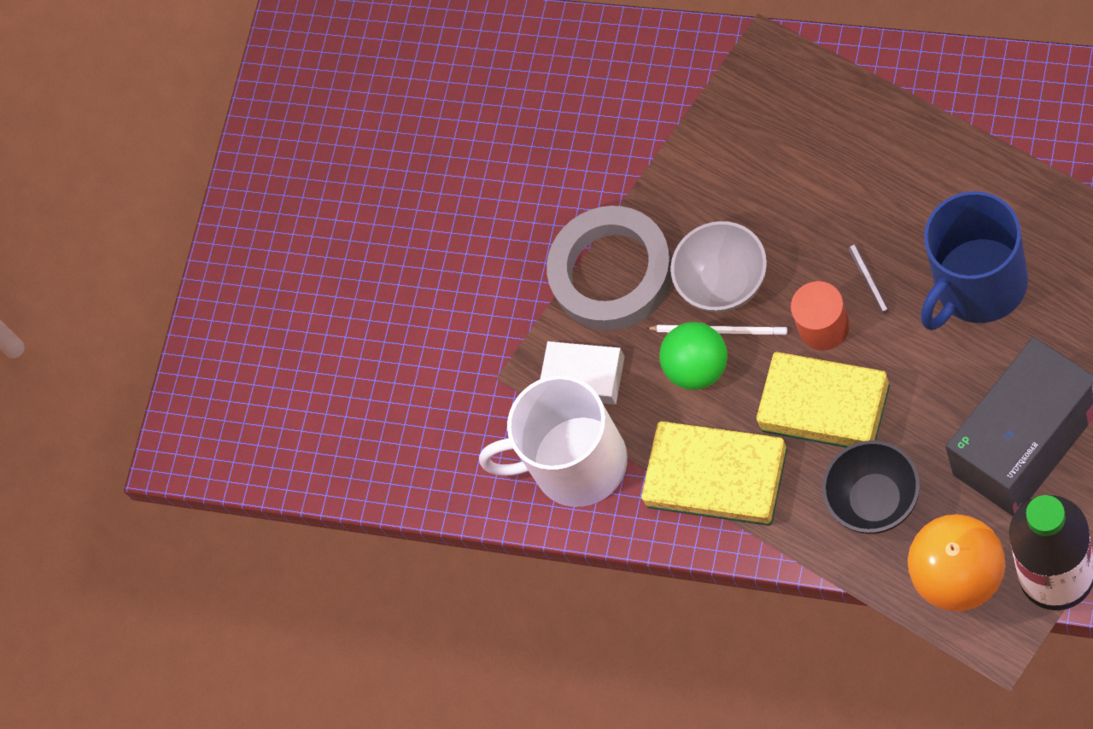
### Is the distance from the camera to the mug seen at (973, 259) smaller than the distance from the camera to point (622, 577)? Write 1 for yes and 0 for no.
1

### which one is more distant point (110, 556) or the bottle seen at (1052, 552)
Point (110, 556).

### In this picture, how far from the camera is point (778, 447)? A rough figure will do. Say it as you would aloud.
Two hundred forty-eight centimetres.

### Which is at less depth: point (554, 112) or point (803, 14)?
Point (554, 112).

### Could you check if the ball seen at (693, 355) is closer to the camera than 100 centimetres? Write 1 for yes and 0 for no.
0

